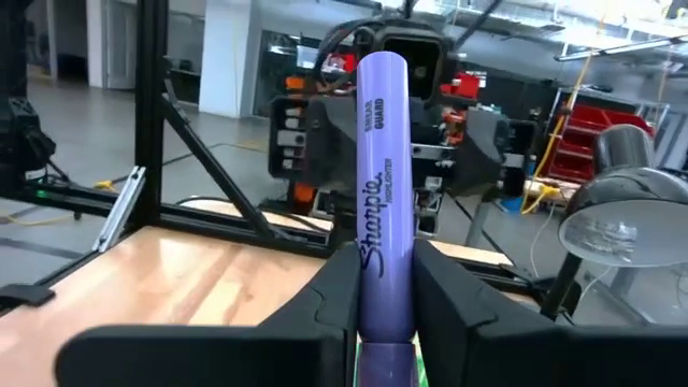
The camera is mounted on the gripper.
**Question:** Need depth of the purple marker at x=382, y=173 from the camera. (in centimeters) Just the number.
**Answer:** 10.4

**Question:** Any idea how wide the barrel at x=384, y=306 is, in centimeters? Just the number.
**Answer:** 1.6

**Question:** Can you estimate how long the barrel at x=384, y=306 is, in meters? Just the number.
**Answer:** 0.087

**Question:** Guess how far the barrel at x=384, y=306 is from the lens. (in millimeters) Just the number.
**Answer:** 92

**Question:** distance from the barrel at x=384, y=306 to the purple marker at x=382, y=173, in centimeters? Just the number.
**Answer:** 3.8

